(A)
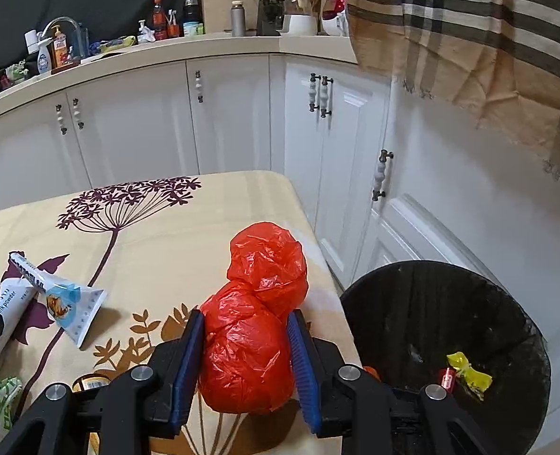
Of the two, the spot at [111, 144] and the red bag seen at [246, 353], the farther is the spot at [111, 144].
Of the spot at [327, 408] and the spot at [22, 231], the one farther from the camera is the spot at [22, 231].
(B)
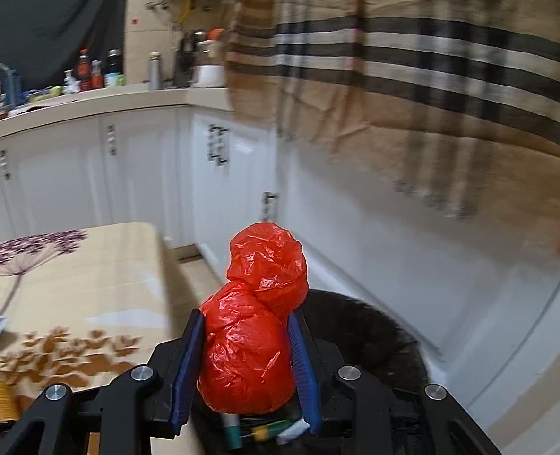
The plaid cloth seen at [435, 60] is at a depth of 23.7 cm.
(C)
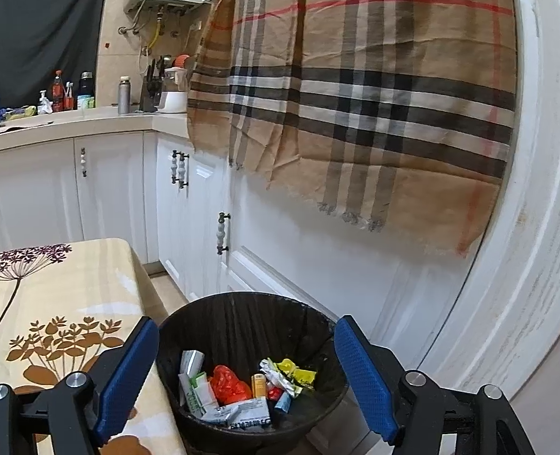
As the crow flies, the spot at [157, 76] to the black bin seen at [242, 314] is 135.9 cm.
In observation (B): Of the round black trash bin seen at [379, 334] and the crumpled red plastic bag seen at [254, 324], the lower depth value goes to the crumpled red plastic bag.
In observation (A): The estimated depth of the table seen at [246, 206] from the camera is 27.6 cm.
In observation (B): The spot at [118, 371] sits 16.7 cm from the camera.
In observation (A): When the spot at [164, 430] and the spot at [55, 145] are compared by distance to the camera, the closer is the spot at [164, 430].
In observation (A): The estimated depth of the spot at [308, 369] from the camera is 8.0 cm.
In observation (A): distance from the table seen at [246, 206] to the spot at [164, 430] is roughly 23.0 cm
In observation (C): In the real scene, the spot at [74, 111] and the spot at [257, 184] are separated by 136.1 cm, point to point.
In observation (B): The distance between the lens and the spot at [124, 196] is 103.9 cm.
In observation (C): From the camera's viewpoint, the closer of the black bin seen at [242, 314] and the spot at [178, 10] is the black bin seen at [242, 314].
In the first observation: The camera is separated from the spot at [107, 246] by 22.6 cm.
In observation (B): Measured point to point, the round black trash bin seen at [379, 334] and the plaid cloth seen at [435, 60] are 33.9 cm apart.
